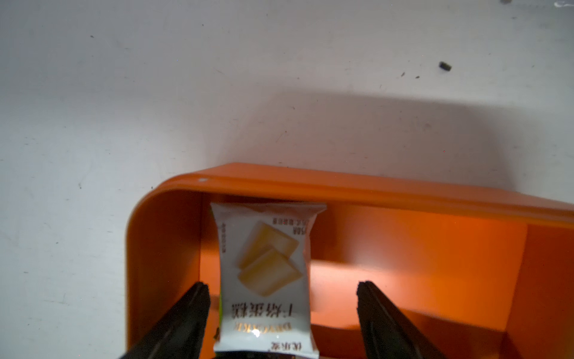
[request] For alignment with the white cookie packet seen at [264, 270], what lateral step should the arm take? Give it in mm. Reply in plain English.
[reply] I need to move sideways to line up with the white cookie packet seen at [264, 270], and the move is 9 millimeters left.
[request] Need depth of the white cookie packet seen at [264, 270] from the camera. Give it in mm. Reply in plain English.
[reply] From the lens, the white cookie packet seen at [264, 270] is about 90 millimeters away.
